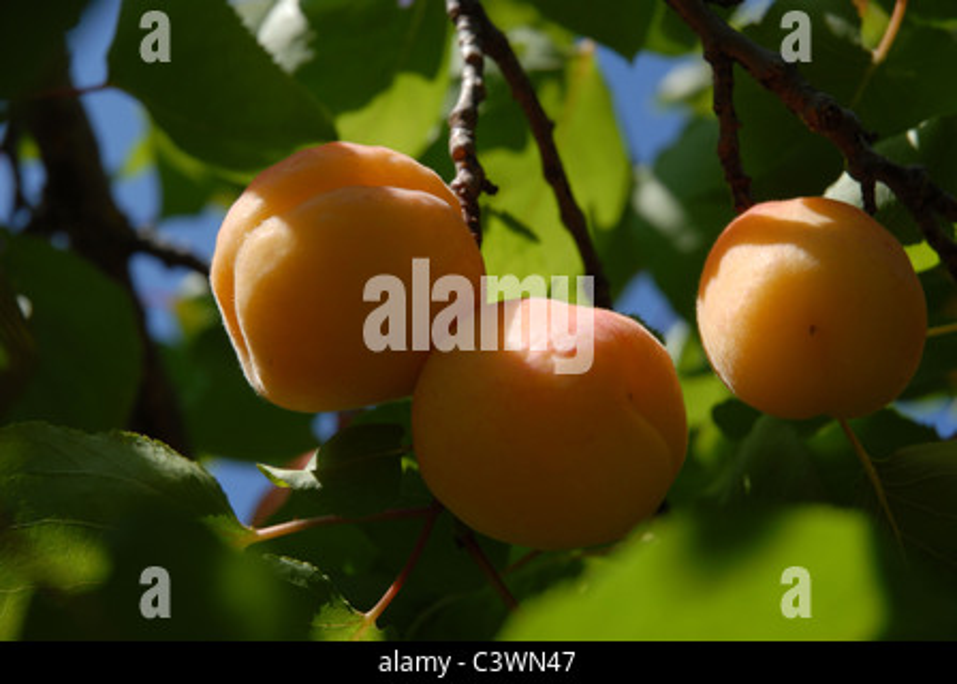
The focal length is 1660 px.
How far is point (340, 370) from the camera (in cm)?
29.9
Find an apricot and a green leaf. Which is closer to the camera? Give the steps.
Apricot: pixel (550, 424), depth ~ 28.2 cm
Green leaf: pixel (723, 584), depth ~ 22.9 cm
Comparison: 22.9 < 28.2
Closer to the camera: green leaf
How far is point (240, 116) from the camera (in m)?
0.404
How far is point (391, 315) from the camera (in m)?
0.296
